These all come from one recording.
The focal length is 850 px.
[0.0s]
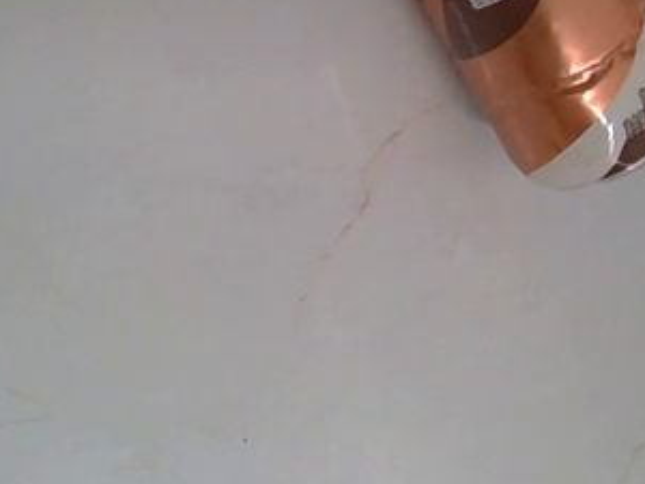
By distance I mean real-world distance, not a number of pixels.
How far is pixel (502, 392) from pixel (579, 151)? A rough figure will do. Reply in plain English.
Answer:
Measured in 3D, the distance from pixel (502, 392) to pixel (579, 151) is 9 cm.
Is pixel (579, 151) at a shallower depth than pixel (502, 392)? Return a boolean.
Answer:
True
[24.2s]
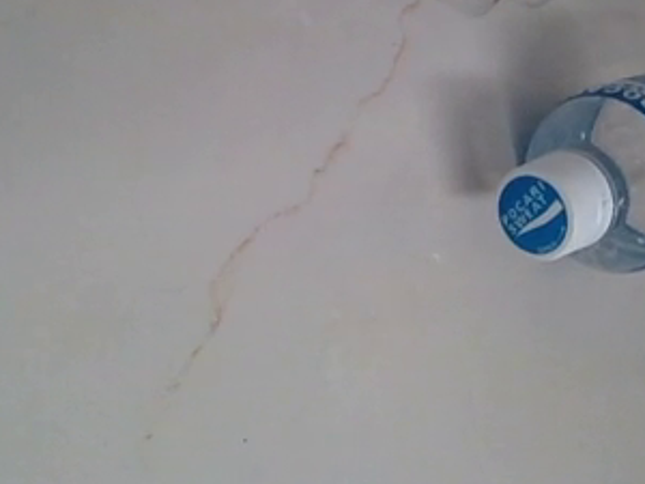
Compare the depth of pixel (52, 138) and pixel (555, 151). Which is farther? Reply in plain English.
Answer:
Checking pixel (52, 138) against pixel (555, 151), the farther from the camera turns out to be pixel (555, 151).
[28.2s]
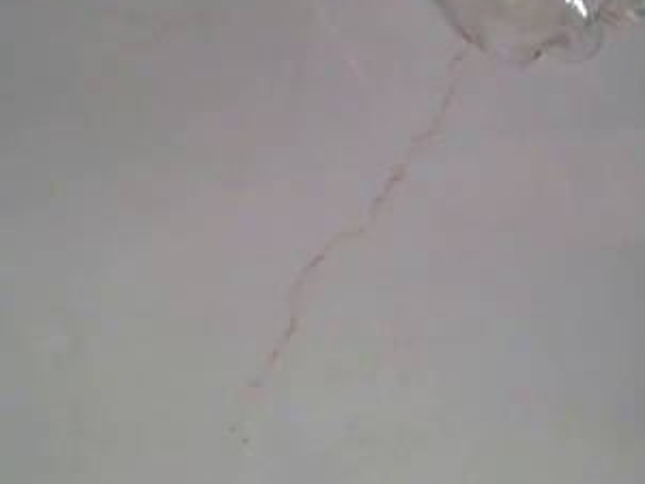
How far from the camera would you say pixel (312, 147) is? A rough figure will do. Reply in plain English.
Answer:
In camera coordinates, pixel (312, 147) has a depth of 25 cm.
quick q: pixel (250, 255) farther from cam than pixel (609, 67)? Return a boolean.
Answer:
False
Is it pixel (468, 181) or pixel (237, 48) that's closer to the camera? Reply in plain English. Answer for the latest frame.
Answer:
Between pixel (468, 181) and pixel (237, 48), the one more in the foreground is pixel (237, 48).
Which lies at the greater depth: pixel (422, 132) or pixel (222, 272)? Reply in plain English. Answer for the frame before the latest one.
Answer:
Comparing pixel (422, 132) with pixel (222, 272), the object at greater depth is pixel (422, 132).
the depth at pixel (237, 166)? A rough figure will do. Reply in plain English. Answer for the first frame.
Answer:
Along the camera's viewing axis, pixel (237, 166) is 20 cm out.
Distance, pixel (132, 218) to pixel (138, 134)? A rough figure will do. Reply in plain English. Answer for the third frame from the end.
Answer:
The segment joining pixel (132, 218) and pixel (138, 134) has a length of 2 cm.
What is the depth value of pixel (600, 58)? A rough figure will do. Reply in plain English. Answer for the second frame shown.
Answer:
In camera coordinates, pixel (600, 58) has a depth of 35 cm.
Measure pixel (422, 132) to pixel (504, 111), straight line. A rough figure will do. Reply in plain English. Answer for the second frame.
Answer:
Pixel (504, 111) lies at a distance from pixel (422, 132) of about 5 cm.
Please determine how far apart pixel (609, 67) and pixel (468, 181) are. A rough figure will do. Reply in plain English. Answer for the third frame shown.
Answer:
The estimated distance from pixel (468, 181) to pixel (609, 67) is 13 cm.
